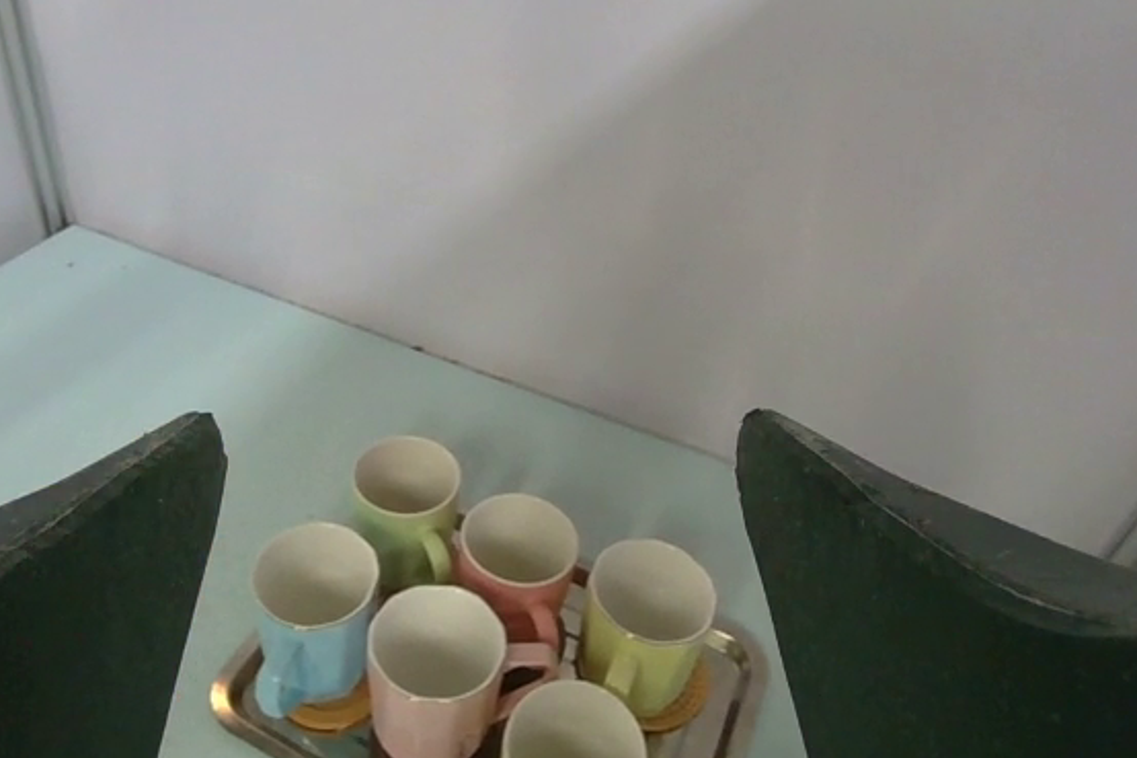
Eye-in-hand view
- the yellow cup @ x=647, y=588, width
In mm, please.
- 77mm.
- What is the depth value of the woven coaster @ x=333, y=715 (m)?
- 0.595m.
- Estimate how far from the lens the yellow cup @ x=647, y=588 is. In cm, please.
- 60.2cm.
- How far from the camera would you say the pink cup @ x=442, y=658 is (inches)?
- 22.1in.
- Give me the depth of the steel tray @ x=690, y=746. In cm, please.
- 61.6cm.
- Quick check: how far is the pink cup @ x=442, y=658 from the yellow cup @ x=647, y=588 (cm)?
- 14.7cm.
